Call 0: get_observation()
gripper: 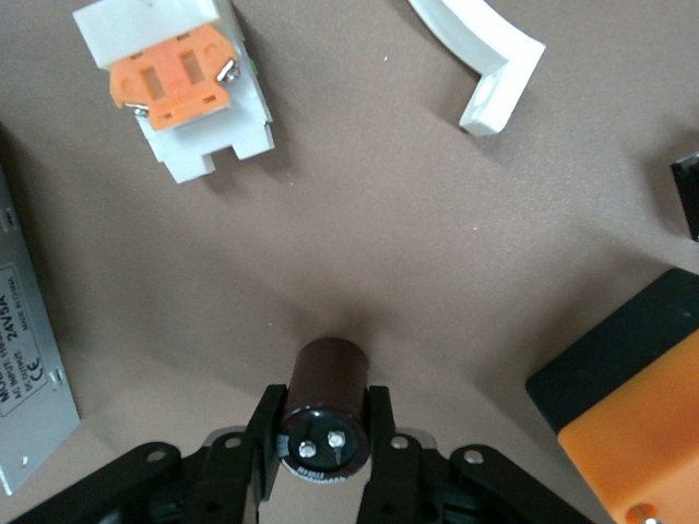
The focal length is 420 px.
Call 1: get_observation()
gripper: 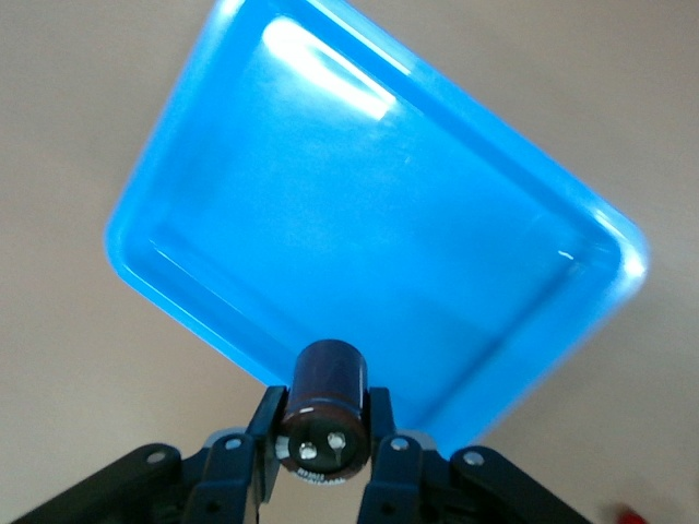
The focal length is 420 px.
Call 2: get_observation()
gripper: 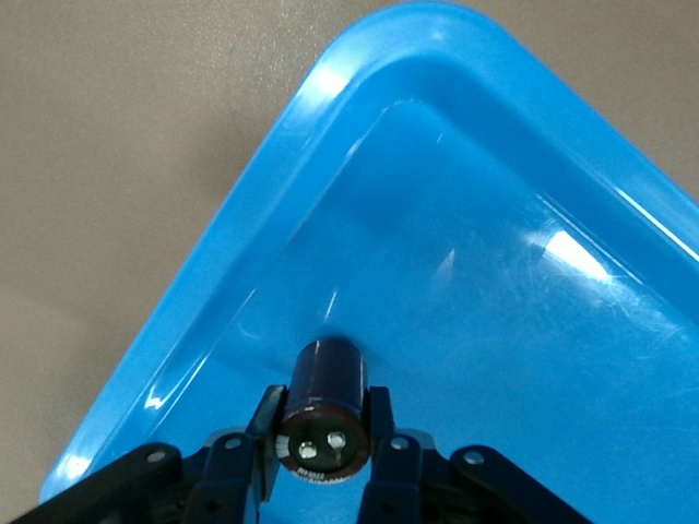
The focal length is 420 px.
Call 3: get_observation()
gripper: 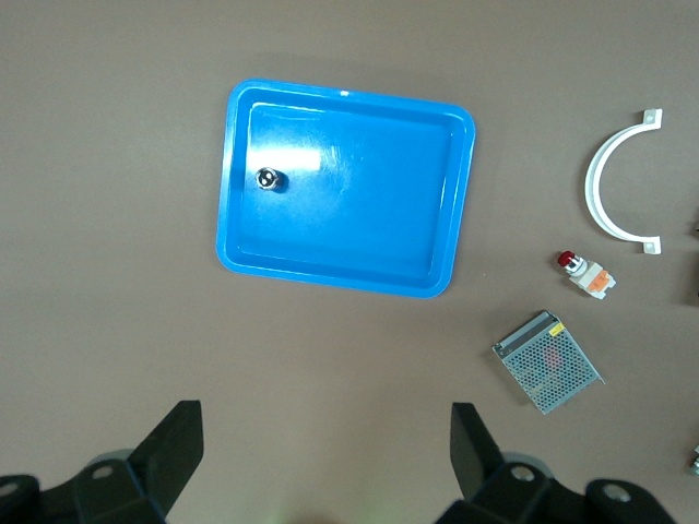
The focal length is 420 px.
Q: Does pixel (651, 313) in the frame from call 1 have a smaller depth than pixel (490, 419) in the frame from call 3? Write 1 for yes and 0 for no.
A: 1
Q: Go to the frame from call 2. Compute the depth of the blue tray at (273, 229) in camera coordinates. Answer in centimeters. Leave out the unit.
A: 14.6
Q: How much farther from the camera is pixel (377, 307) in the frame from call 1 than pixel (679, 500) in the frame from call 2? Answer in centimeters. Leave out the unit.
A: 14.6
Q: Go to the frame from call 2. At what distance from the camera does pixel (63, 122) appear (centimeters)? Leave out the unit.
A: 15.3
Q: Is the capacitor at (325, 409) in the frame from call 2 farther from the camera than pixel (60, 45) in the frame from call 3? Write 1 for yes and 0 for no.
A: 0
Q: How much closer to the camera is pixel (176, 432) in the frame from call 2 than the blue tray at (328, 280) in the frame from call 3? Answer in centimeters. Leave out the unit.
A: 40.8
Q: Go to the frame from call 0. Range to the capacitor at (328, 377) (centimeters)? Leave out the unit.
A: 14.2
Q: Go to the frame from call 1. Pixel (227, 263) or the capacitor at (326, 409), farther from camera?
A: pixel (227, 263)
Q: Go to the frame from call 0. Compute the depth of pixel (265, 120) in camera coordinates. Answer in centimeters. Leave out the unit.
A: 12.4
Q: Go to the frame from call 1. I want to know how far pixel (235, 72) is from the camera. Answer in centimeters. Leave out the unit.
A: 30.3
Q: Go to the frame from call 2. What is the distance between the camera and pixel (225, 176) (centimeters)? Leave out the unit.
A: 15.7
